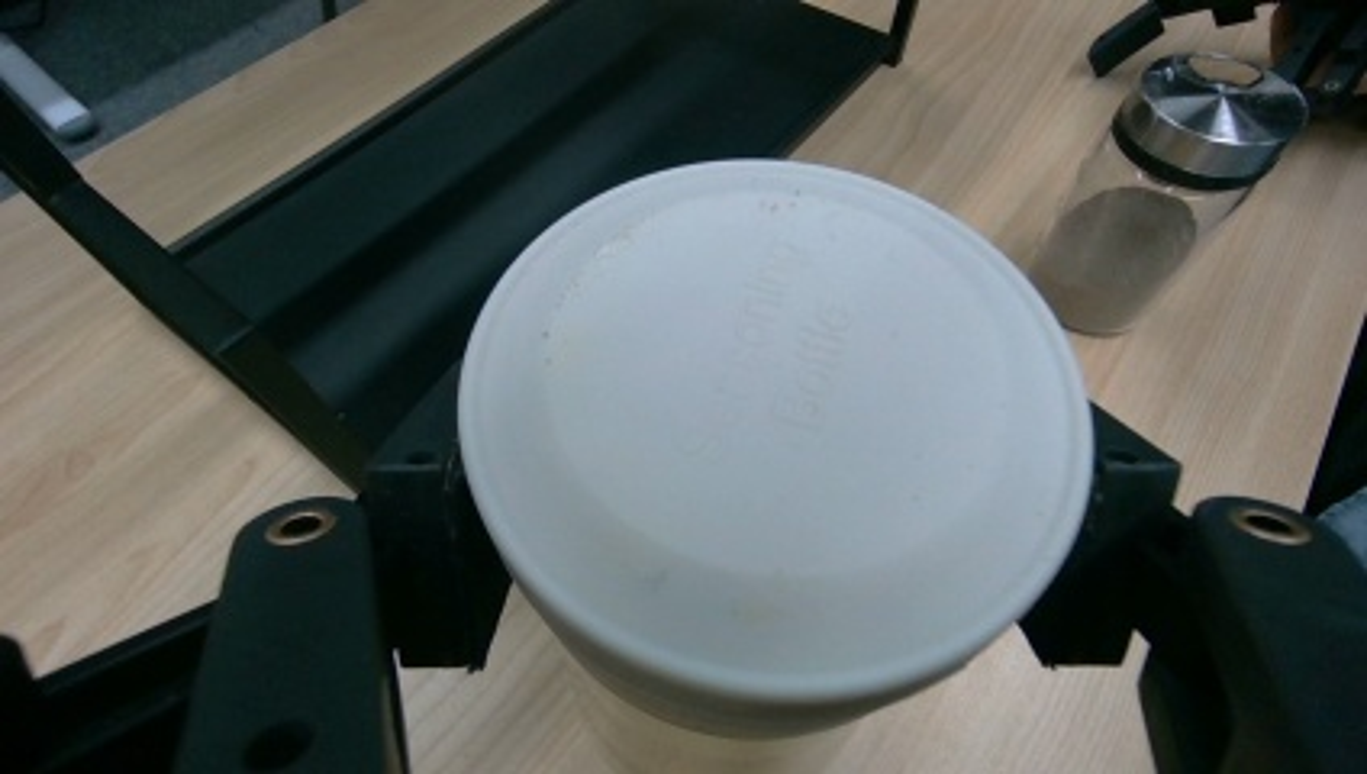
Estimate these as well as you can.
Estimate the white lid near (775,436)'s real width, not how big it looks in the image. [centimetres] 6.9
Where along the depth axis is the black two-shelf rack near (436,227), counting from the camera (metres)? 0.363
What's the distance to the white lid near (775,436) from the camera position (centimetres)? 7.5
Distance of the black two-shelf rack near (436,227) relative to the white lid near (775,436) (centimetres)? 33.1
